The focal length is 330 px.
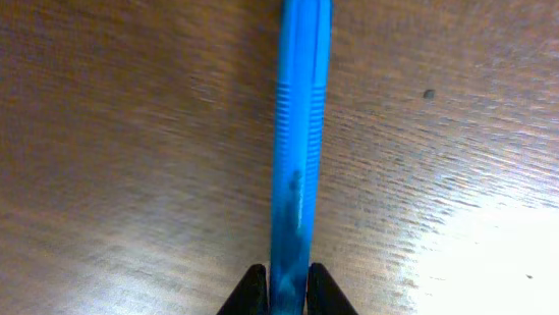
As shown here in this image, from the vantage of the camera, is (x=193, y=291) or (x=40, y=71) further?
(x=193, y=291)

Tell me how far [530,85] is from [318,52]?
5.2 cm

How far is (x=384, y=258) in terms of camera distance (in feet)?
0.332

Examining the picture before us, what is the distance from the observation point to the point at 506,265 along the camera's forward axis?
0.100 metres

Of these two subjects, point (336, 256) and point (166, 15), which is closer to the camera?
point (166, 15)

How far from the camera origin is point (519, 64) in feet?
0.248

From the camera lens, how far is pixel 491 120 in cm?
8.1

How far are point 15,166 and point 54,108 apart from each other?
2.4 centimetres

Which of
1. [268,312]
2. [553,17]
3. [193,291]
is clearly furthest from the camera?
[193,291]

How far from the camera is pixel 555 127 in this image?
0.266 feet

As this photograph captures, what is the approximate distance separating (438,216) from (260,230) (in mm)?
52

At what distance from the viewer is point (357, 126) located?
84 mm

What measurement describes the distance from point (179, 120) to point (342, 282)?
71mm

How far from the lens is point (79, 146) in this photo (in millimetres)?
91

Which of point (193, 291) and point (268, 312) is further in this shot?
point (193, 291)

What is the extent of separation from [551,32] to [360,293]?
8.8 centimetres

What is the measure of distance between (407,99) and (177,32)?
0.187 feet

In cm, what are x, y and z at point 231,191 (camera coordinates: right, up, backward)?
(-1.4, -1.0, -9.5)

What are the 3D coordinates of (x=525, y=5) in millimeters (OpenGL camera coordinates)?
(54, 33, -70)

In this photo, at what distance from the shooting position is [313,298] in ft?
0.263

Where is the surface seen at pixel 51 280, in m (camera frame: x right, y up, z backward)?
(-0.078, -0.042, -0.114)

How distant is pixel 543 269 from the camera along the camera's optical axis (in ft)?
0.326

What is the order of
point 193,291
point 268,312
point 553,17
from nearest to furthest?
point 553,17 < point 268,312 < point 193,291
